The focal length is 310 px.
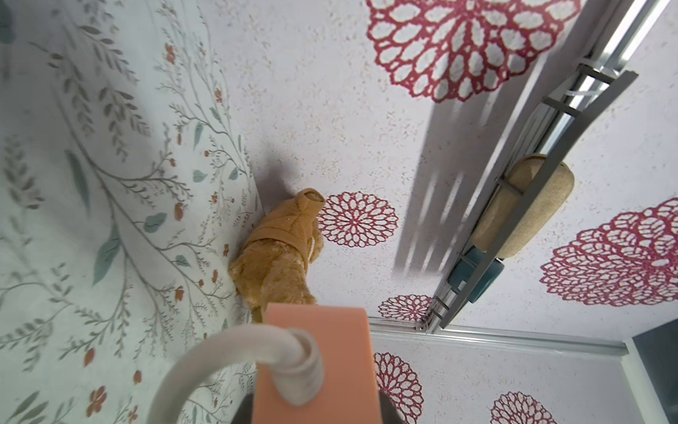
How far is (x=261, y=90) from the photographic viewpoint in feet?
1.374

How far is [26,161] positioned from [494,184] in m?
0.414

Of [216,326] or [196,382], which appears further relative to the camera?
[216,326]

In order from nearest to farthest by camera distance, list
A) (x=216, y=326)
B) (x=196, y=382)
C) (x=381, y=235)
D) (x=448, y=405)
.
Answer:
(x=196, y=382), (x=216, y=326), (x=381, y=235), (x=448, y=405)

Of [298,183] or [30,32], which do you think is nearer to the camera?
[30,32]

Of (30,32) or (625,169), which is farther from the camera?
(625,169)

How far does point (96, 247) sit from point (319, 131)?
336 mm

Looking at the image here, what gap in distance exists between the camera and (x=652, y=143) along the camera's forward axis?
0.437m

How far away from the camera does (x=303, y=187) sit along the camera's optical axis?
22.03 inches

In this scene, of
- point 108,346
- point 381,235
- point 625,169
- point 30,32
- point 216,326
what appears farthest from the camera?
point 381,235

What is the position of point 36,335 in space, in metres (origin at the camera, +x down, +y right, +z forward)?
(0.060, -0.156, 0.147)

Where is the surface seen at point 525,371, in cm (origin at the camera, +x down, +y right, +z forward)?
(44.0, 54.3, 91.3)

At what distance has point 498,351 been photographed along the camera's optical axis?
3.100ft

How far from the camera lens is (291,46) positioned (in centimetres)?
38.1

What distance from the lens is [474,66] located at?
0.384 m

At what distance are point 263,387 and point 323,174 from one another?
472 millimetres

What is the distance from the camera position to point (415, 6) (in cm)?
34.4

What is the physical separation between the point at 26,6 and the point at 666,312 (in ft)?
3.767

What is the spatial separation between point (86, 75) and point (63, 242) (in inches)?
3.60

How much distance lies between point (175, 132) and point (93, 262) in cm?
12.2

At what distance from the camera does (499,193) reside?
38.3 centimetres

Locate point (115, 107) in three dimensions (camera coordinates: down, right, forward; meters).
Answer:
(-0.063, -0.146, 0.198)

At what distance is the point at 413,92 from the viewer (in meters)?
0.415
